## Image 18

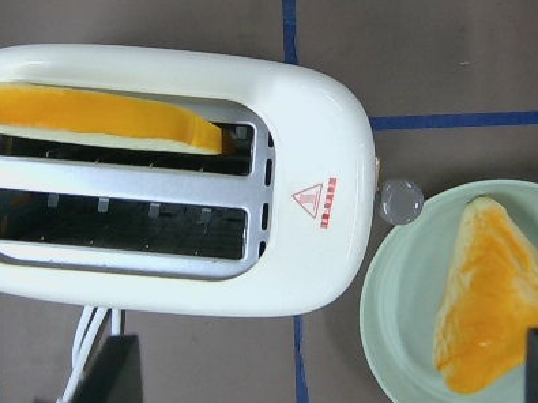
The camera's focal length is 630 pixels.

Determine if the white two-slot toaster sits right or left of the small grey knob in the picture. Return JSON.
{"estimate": "left"}
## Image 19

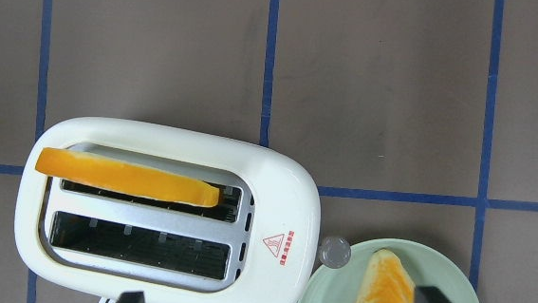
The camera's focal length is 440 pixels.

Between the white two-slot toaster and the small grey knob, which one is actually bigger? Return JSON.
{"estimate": "white two-slot toaster"}
